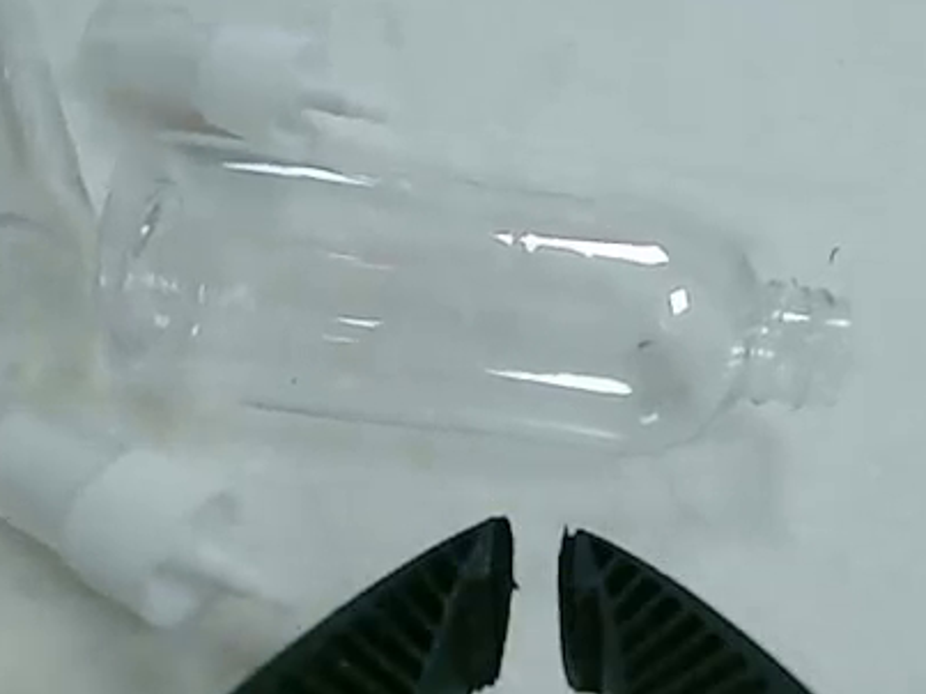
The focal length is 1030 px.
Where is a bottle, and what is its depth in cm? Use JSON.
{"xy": [433, 299], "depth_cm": 20.2}
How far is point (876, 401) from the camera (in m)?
0.201
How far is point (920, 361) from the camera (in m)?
0.205
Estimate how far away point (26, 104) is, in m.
0.210
